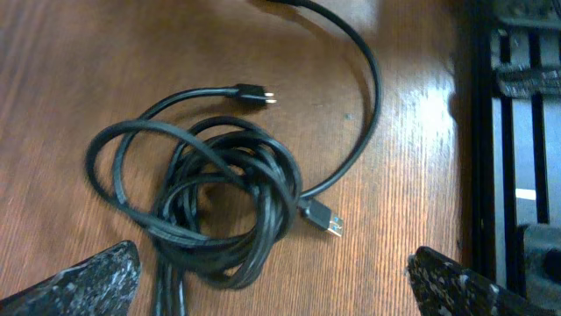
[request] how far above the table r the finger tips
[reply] Around 9.6 centimetres.
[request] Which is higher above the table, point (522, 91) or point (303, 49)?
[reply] Point (522, 91).
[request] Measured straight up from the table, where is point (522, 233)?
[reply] Around 2.4 centimetres.
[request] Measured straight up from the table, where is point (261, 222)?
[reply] Around 4.6 centimetres.
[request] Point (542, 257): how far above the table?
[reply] Around 2.7 centimetres.
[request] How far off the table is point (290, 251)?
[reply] Around 0.0 centimetres.
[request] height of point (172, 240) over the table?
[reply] Around 2.8 centimetres.
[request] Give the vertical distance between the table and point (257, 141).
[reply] Around 4.3 centimetres.
